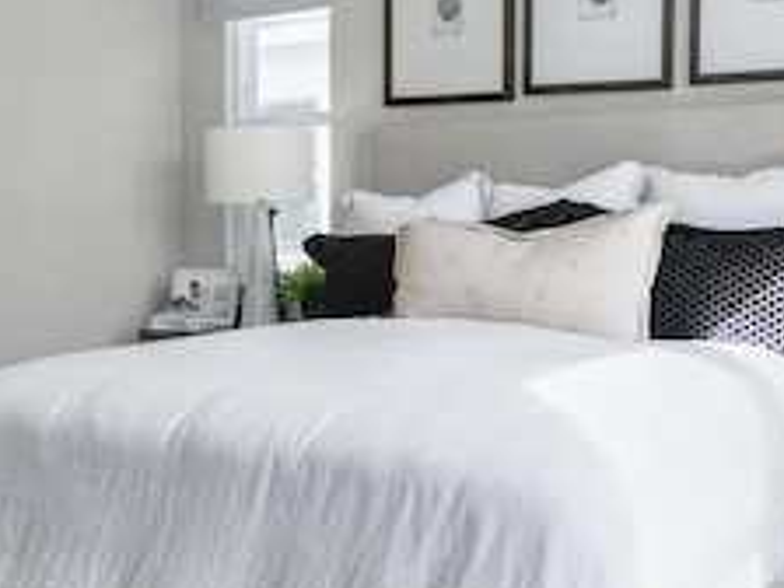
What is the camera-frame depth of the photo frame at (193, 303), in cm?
489.1
